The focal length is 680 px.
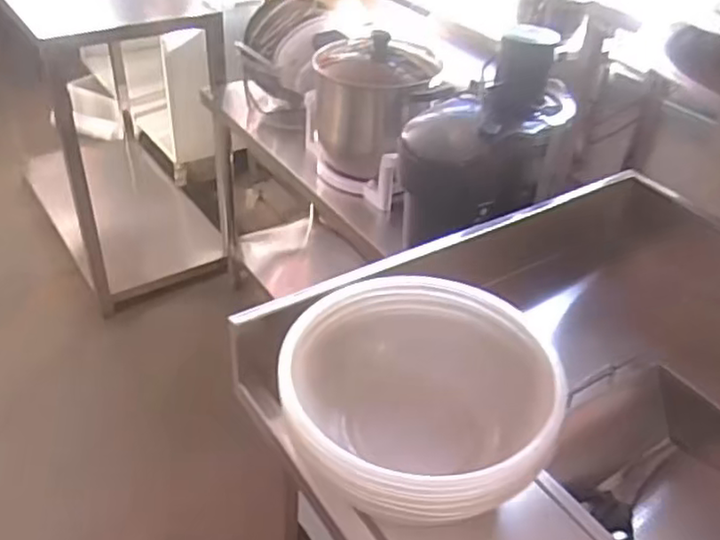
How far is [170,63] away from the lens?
8.714 ft

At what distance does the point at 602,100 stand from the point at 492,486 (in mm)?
1337

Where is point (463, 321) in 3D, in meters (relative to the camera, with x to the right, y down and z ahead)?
(0.126, 0.062, 0.826)

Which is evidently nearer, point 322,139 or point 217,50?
point 322,139

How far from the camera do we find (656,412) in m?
1.012

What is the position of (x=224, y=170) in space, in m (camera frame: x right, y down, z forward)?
(-0.429, -0.315, 2.155)

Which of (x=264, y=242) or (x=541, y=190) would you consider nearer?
(x=541, y=190)

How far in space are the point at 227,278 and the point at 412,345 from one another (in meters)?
1.652

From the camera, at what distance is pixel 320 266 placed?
2423 mm

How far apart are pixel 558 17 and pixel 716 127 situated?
41.9 cm

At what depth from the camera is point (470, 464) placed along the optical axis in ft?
2.469

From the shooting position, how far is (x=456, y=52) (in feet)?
5.936

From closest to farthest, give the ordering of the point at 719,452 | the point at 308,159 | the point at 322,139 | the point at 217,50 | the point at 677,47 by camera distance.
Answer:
the point at 719,452, the point at 677,47, the point at 322,139, the point at 308,159, the point at 217,50

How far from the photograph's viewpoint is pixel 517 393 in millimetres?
777

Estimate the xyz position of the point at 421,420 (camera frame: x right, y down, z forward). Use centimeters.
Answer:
(7.1, 17.5, 79.4)

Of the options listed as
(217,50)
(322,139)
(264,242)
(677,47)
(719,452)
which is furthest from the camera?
(264,242)

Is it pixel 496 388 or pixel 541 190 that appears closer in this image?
pixel 496 388

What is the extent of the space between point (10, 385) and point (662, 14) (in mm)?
2375

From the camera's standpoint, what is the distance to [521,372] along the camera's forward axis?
0.784 m

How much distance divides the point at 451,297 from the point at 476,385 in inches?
4.44

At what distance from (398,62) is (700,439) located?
1.092m

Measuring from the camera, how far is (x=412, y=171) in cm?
116.8

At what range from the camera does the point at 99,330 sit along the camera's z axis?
8.068 ft
